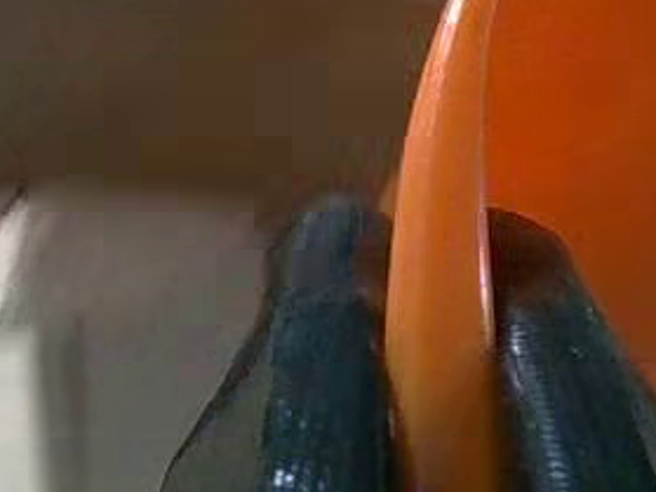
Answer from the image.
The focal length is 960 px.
Which of the point at column 64, row 140 and the point at column 426, row 389 is at the greater distance from the camera? The point at column 64, row 140
Range to the point at column 513, row 255? No need to be exact. 8 cm
How far off is the point at column 459, row 163 from whoever took this picture? No need to be exact. 7 cm
The point at column 55, row 31 or the point at column 565, row 410: which one is nearer the camera? The point at column 565, row 410
What depth would a depth sensor at the camera report for the point at column 581, row 281? No need to be exact. 8 cm
How much distance lies between the point at column 565, row 410 and the point at column 426, row 389, point to point? No need to be exact. 1 cm
